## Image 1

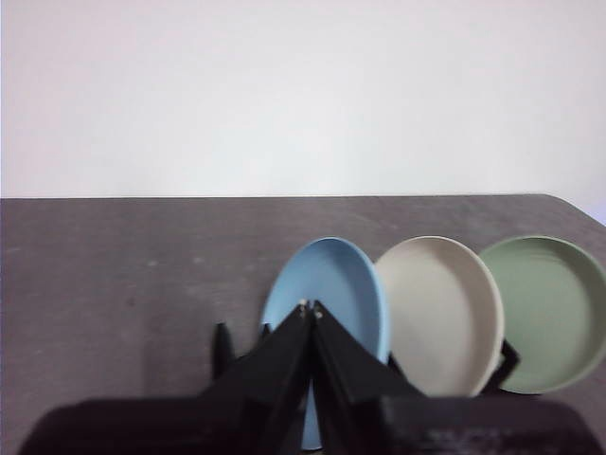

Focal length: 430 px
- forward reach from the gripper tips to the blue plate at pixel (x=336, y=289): 0.29 metres
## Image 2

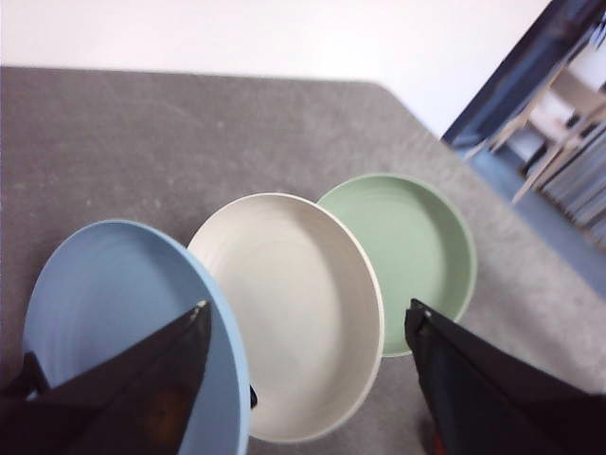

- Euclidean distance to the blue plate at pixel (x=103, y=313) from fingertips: 0.23 metres
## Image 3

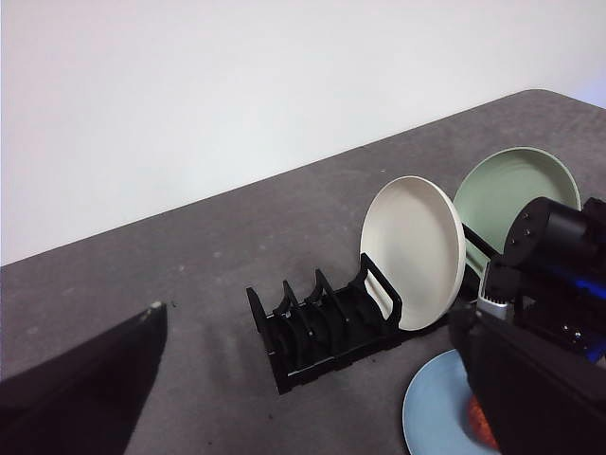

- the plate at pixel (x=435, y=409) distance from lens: 0.08 metres
